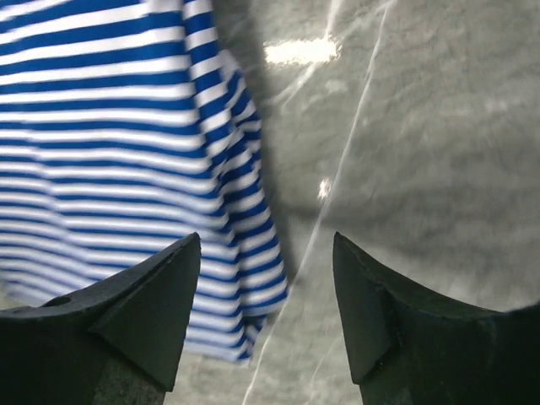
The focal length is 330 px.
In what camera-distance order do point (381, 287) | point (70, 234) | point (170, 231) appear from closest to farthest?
point (381, 287), point (170, 231), point (70, 234)

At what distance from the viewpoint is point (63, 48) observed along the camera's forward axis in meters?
0.14

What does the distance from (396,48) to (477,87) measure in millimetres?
32

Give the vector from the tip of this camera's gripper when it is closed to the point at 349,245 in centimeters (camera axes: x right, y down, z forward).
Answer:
(3.3, -0.2, -2.4)

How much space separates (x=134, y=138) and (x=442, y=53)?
129 millimetres

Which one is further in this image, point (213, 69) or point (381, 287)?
point (213, 69)

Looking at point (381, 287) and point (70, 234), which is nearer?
point (381, 287)

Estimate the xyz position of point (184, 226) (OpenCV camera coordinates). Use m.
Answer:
(-0.046, 0.013, 0.164)

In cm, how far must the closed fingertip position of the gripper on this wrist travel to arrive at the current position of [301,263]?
3.4

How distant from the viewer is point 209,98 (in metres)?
0.13

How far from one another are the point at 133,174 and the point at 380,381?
5.39 inches

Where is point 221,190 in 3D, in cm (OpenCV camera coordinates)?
(-2.5, -0.5, 15.2)

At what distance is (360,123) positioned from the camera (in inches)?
5.40

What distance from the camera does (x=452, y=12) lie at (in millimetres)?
112

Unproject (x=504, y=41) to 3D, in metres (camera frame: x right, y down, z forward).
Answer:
(0.077, -0.053, 0.110)

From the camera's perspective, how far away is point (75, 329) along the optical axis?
0.192 ft

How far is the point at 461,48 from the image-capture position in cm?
11.5

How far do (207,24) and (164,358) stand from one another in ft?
0.39

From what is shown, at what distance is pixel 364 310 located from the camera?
0.09 m

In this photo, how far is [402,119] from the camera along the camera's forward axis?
13.1cm

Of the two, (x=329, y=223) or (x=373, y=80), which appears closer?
(x=373, y=80)

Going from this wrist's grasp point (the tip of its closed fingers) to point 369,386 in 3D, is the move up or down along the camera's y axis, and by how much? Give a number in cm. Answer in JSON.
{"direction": "down", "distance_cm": 3.1}

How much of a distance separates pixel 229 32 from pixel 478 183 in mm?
120

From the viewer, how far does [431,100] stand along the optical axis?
125 mm

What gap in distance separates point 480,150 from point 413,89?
3.4 centimetres

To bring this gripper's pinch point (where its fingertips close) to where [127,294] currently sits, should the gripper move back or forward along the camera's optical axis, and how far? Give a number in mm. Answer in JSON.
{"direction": "back", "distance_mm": 68}

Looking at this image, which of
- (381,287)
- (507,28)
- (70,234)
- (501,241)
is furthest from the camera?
(70,234)
